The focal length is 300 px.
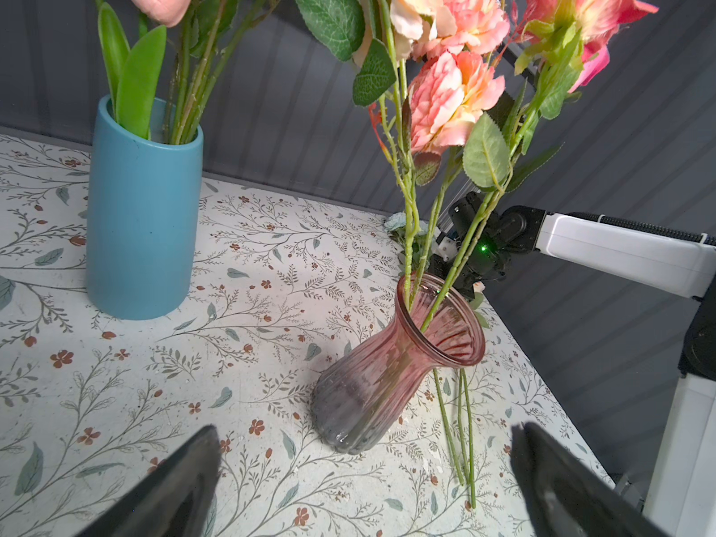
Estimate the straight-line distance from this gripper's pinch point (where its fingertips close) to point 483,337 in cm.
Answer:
22.4

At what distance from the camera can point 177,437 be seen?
12.00 inches

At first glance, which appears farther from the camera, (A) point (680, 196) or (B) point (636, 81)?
(B) point (636, 81)

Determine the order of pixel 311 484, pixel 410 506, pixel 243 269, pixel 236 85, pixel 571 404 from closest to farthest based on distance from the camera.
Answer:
pixel 311 484 < pixel 410 506 < pixel 243 269 < pixel 236 85 < pixel 571 404

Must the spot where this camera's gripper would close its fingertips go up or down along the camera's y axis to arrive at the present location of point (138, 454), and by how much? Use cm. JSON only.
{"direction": "down", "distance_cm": 10.8}

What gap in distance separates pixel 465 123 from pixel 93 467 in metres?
0.398

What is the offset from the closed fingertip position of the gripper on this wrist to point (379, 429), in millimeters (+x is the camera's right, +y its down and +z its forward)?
(22, 117, 241)

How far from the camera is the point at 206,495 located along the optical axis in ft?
0.287

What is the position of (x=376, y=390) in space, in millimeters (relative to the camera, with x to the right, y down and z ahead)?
(19, 116, 305)

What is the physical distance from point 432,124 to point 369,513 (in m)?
0.380

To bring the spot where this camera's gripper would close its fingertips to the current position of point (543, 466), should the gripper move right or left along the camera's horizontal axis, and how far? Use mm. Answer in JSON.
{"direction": "right", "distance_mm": 46}

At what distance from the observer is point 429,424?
1.502 ft

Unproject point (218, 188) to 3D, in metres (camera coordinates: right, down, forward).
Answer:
(-0.259, -0.140, 0.570)

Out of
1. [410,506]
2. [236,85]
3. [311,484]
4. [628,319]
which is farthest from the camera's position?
[628,319]

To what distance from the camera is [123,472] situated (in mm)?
272

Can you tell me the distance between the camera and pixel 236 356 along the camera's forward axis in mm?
385

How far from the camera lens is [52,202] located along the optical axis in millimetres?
399

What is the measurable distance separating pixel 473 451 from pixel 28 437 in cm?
49.9

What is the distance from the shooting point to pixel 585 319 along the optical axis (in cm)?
67.5

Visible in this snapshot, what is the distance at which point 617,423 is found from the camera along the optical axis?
0.618 metres

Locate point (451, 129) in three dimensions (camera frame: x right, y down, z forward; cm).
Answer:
(6.6, -9.2, 20.9)

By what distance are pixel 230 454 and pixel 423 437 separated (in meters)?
0.265

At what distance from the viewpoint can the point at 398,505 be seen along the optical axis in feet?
1.188

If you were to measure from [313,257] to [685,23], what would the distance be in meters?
0.841

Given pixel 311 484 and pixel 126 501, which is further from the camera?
pixel 311 484

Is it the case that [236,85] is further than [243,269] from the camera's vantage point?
Yes

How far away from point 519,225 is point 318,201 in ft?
1.476
